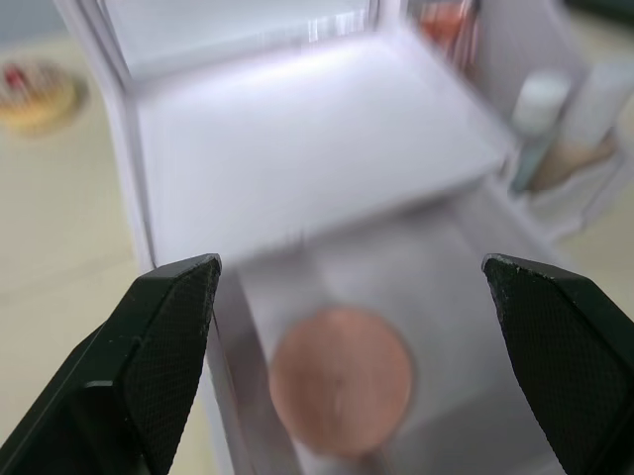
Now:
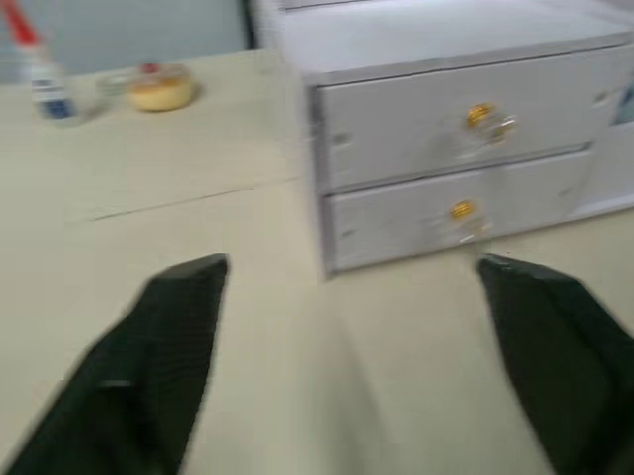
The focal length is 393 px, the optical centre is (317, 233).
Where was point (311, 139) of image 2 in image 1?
hidden
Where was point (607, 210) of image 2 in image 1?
hidden
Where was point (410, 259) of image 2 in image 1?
hidden
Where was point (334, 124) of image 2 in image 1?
hidden
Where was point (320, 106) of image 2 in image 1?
hidden
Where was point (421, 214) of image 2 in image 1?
hidden
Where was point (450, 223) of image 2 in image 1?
hidden
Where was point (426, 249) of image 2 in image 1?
hidden
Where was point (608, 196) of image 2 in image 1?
hidden
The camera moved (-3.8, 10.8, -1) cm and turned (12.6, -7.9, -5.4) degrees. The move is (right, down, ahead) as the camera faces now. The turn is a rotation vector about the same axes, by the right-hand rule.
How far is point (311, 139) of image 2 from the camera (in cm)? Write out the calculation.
Same point in image 1: hidden, so can't triangulate
Estimated depth ≈ 17.1 cm
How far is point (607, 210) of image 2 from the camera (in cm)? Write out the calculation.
Same point in image 1: hidden, so can't triangulate
Estimated depth ≈ 24.7 cm
